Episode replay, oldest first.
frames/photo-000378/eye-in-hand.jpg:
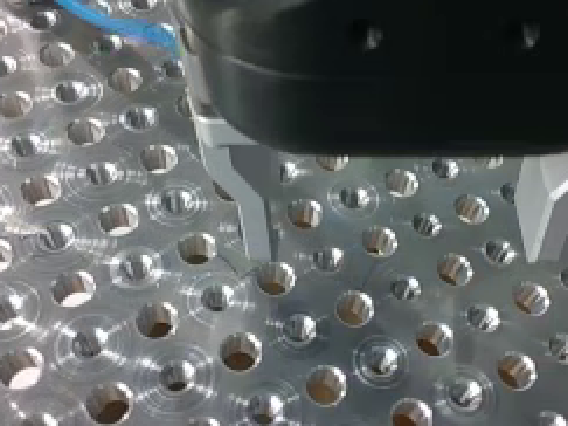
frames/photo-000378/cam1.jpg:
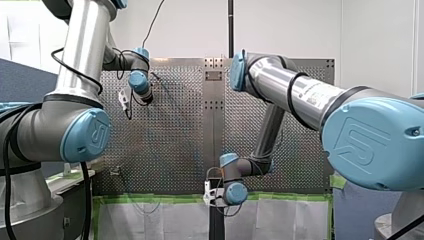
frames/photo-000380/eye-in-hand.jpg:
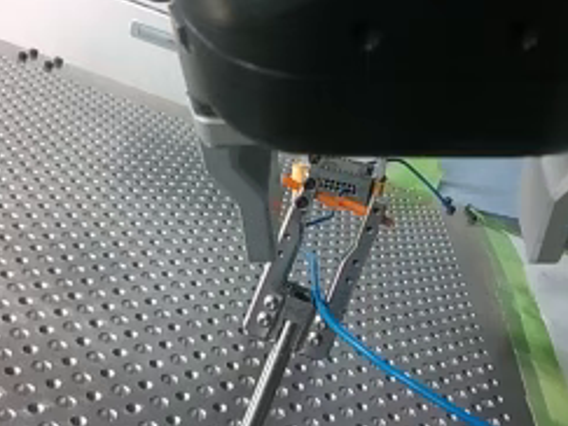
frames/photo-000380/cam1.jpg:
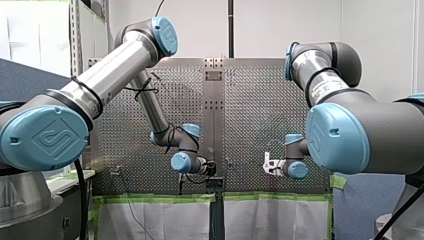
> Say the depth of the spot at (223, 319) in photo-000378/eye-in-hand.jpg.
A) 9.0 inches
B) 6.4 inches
B)
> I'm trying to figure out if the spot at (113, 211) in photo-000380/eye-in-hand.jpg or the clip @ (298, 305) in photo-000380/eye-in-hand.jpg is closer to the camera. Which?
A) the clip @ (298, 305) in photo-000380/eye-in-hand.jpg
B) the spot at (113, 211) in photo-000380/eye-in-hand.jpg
A)
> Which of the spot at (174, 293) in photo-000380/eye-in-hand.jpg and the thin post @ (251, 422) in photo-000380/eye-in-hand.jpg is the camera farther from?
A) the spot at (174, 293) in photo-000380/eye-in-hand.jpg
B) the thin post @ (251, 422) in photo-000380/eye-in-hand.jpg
A)
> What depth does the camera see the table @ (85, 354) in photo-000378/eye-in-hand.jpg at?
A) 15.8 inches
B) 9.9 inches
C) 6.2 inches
C)
